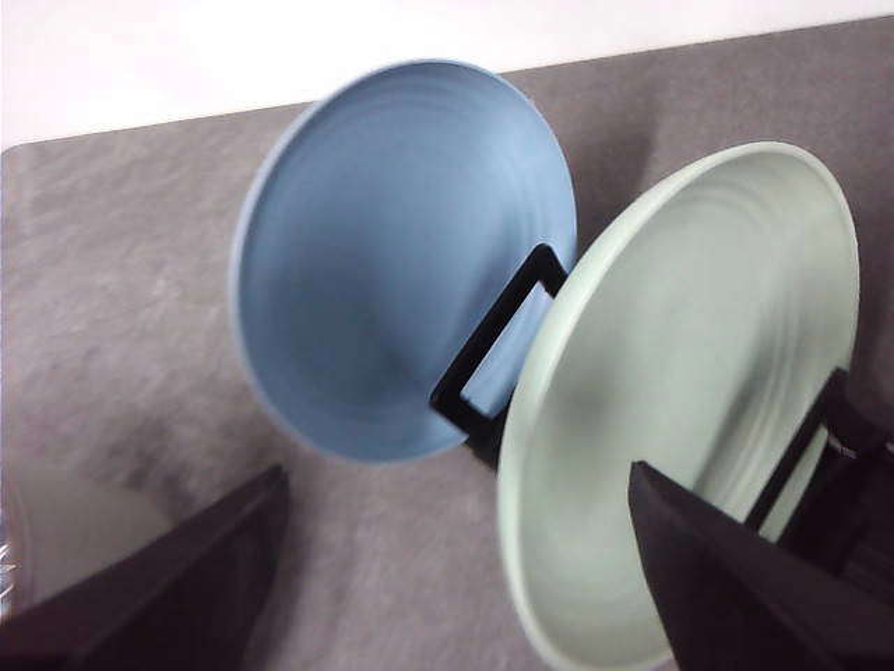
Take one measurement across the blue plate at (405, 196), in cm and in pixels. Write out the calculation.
Actual size ≈ 19.3 cm
Opposite edges: (285, 427), (500, 79)
Size in pixels = √((500 − 285)² + (427 − 79)²) = 409 px
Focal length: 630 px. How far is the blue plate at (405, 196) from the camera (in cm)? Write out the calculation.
Depth = focal length × actual size / size in pixels = 630 × 19.3 / 409 = 29.7 cm
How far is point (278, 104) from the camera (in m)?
0.628
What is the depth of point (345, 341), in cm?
31.8
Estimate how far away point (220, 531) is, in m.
0.096
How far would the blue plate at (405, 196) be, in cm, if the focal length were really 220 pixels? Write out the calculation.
Depth = focal length × actual size / size in pixels = 220 × 19.3 / 409 = 10.4 cm
